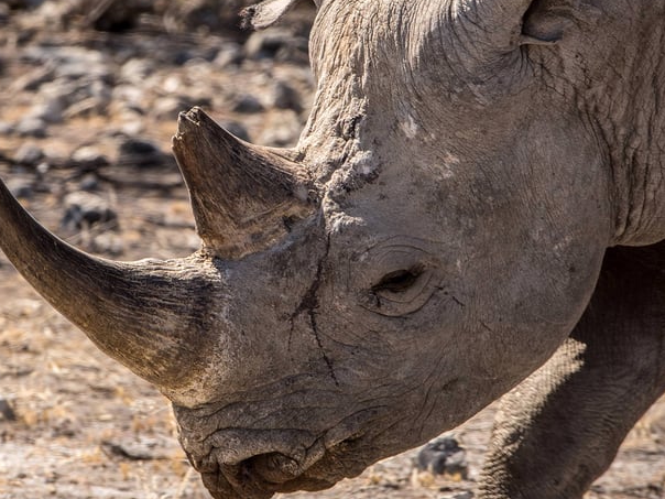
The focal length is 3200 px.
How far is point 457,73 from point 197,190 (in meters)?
0.69

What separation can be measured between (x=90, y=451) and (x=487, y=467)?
2.37 meters

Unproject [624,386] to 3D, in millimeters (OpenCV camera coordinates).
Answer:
(820, 383, 9011)

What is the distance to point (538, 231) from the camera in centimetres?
734

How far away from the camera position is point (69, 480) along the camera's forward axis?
1061cm

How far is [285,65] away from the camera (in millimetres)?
22892

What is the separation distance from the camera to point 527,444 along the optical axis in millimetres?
9063

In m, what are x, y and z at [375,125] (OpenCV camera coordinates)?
(0.10, -0.28, 7.30)

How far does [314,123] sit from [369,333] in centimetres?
64

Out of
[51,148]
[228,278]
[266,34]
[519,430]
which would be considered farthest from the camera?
[266,34]

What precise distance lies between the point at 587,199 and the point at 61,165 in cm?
1115

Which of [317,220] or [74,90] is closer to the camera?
[317,220]

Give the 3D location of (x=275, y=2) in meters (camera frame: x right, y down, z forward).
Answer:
(-0.16, -0.68, 8.84)

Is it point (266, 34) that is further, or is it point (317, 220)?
point (266, 34)

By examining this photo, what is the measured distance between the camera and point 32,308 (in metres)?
14.2

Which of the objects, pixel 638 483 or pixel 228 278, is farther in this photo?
pixel 638 483

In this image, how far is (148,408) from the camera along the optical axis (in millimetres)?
11935

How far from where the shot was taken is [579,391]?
9056 mm

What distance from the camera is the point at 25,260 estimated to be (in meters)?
6.75

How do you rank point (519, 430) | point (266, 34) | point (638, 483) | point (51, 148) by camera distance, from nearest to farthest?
point (519, 430)
point (638, 483)
point (51, 148)
point (266, 34)

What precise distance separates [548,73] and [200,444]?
1165 mm

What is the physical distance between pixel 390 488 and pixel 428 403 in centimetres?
357

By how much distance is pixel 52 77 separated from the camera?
22.0 metres
